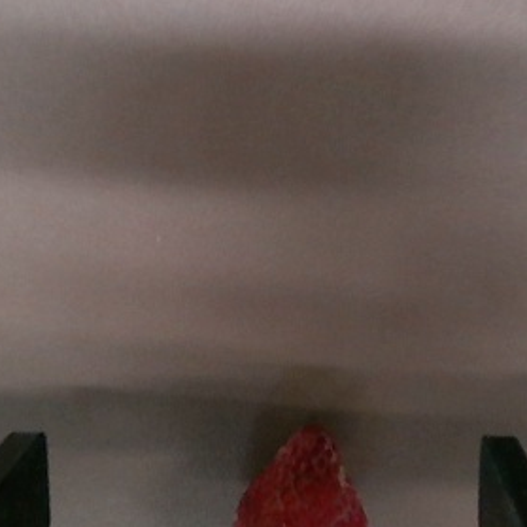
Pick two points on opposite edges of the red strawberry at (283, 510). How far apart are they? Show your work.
True size: about 2.6 cm
Edges: (238, 512), (360, 507)
Size in the image = sqrt((360 - 238)^2 + (512 - 507)^2) = 122 px
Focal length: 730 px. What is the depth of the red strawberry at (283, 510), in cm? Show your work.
Depth = focal length * true size / size in the image = 730 * 2.6 / 122 = 15.6 cm
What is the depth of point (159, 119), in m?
0.149
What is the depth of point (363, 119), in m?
0.152
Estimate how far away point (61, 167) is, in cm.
15.1
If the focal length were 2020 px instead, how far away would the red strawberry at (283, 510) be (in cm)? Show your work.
Depth = focal length * true size / size in the image = 2020 * 2.6 / 122 = 43.0 cm
